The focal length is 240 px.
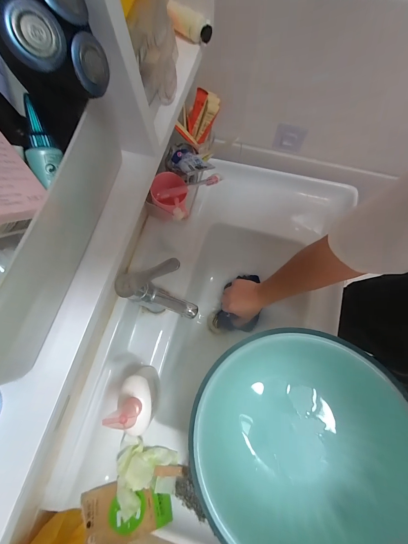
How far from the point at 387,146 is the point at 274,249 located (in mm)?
313

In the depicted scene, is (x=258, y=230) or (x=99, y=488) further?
(x=258, y=230)

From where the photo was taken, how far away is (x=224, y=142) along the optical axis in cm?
61.3

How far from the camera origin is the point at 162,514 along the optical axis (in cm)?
44.6

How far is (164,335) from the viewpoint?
578 mm

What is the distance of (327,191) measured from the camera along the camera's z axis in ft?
1.98

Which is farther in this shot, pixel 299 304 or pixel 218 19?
pixel 299 304

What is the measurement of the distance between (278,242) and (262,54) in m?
0.39

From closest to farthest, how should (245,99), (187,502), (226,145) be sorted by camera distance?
(187,502), (245,99), (226,145)

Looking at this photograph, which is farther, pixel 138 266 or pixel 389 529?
pixel 138 266

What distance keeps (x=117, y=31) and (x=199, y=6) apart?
0.28 metres

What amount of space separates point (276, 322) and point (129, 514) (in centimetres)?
47.0

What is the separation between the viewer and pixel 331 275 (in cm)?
42.7

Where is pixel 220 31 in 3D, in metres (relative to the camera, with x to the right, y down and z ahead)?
(0.027, -0.388, 0.387)

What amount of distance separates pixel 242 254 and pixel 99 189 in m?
0.50

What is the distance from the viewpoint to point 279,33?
0.39 m

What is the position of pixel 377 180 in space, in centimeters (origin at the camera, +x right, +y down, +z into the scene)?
(42.7, -22.6, 59.1)

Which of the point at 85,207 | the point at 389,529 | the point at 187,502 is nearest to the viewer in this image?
the point at 85,207

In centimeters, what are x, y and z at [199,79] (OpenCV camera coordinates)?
(-0.9, -39.5, 49.4)

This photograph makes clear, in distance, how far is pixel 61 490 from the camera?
441mm

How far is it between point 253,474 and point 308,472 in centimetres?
9.7

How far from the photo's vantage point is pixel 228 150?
2.035ft

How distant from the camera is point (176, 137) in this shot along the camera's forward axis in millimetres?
508
